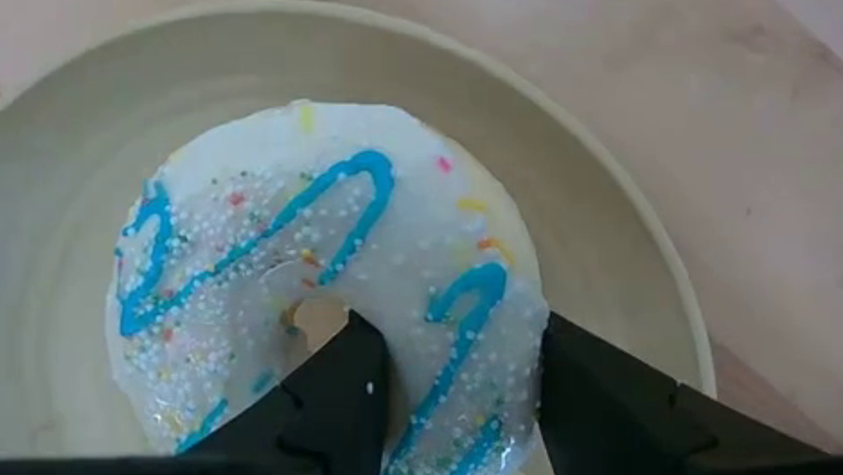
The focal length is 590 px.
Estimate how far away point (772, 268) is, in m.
0.143
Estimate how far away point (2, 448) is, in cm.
17.6
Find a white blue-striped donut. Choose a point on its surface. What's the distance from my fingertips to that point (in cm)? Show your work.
Where the fingertips would meet: at (459, 335), depth: about 10.9 cm
White blue-striped donut: at (319, 200), depth: about 8.9 cm
Forward = object depth - fingertip depth = 8.9 - 10.9 = -2.0 cm
Right of the fingertips: about -2.3 cm
Down from the fingertips: about -2.4 cm
Distance = sqrt(forward^2 + right^2 + down^2) = sqrt((-2.0)^2 + (-2.3)^2 + (-2.4)^2) = 3.9 cm
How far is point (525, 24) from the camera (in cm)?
13.7
